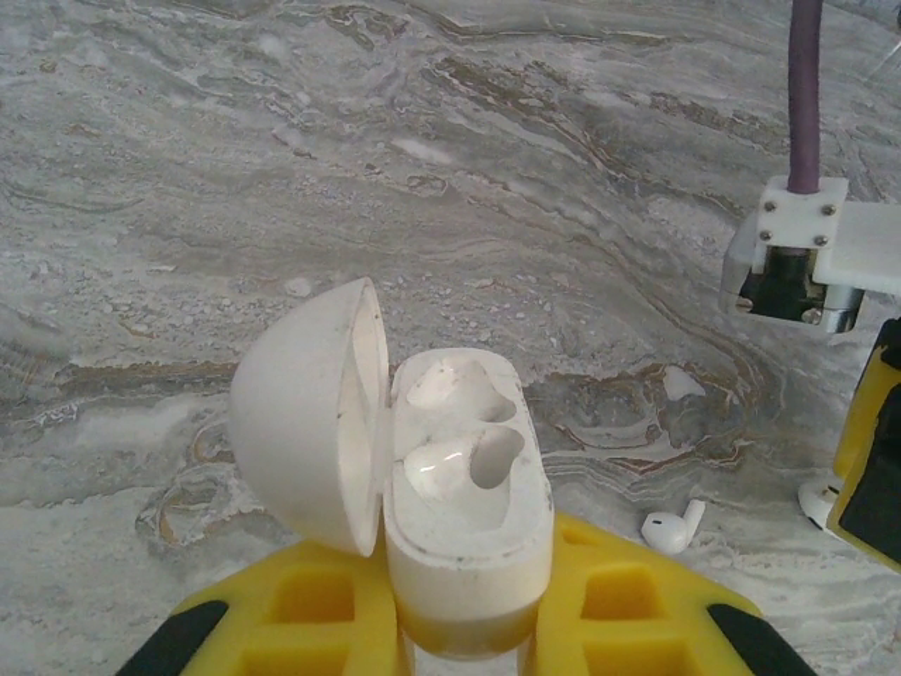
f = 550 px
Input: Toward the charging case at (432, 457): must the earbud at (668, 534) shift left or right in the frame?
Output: left
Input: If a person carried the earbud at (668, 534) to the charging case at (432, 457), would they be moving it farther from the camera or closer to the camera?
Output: closer
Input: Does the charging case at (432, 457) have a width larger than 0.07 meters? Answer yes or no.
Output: no
